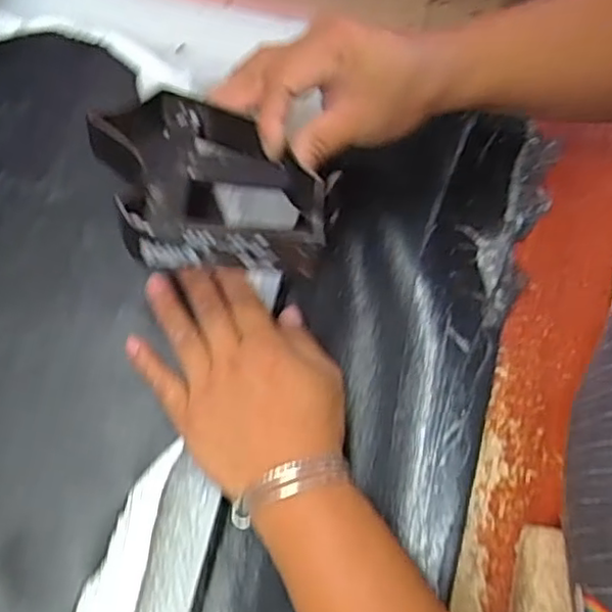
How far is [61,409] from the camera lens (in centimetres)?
39.5

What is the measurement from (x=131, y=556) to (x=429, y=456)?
194mm

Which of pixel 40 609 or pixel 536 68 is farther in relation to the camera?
pixel 536 68

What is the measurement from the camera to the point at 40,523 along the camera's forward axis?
1.229 ft

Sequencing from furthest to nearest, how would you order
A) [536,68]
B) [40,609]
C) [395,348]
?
[395,348] > [536,68] > [40,609]

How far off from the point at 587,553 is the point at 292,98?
0.256 m

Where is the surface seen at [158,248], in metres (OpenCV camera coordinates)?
(-0.079, -0.030, 0.344)

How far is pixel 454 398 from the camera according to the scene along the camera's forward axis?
17.46 inches

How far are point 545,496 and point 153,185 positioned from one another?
0.300 metres

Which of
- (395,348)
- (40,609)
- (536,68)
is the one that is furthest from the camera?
(395,348)

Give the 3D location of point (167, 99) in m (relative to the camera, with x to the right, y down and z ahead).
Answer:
(-0.086, -0.123, 0.395)

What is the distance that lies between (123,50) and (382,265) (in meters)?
0.241

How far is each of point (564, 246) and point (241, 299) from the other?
22.6cm

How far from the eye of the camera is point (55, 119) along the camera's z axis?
0.447 m

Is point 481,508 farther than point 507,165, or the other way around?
point 507,165

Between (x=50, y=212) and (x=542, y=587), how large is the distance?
0.380m

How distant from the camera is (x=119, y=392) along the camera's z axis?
40.0cm

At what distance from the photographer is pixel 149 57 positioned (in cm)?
47.6

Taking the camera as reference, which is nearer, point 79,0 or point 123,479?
point 123,479

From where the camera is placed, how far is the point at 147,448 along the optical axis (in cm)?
39.5

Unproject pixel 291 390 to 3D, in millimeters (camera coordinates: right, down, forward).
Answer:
(-11, 49, 380)

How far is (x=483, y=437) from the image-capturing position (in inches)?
17.50

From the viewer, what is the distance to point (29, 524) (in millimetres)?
373
